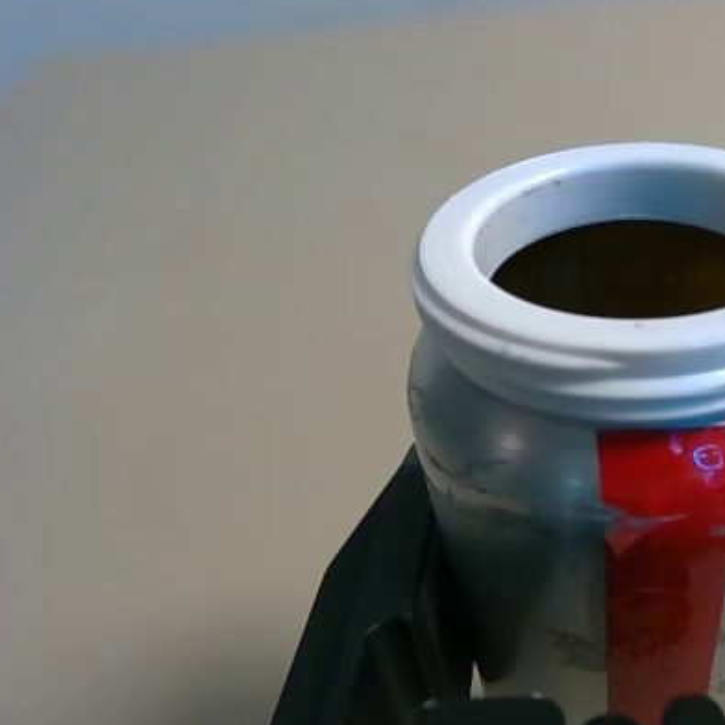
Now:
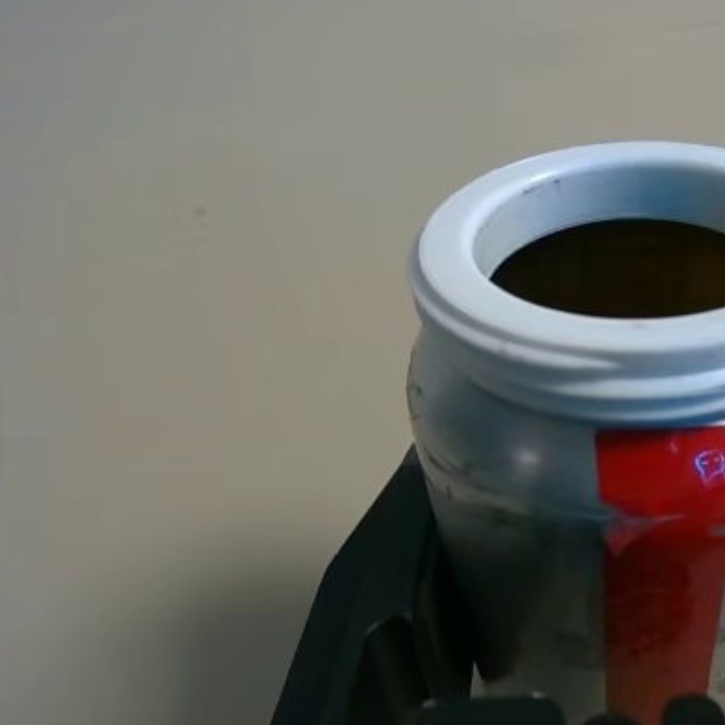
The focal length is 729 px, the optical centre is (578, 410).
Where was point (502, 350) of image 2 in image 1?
moved
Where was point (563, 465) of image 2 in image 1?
moved
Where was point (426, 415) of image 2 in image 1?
on the gripper
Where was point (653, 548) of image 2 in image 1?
on the gripper
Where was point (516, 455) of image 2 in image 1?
moved
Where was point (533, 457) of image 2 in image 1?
moved
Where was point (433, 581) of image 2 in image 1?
on the gripper
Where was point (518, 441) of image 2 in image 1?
moved
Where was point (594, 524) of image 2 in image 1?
on the gripper
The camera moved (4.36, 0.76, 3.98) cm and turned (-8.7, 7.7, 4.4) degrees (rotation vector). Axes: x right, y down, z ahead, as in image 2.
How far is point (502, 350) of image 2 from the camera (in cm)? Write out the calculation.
In image 1: it moved, so can't triangulate
Estimated depth: about 6.8 cm
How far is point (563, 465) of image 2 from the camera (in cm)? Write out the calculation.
In image 1: it moved, so can't triangulate
Estimated depth: about 7.0 cm
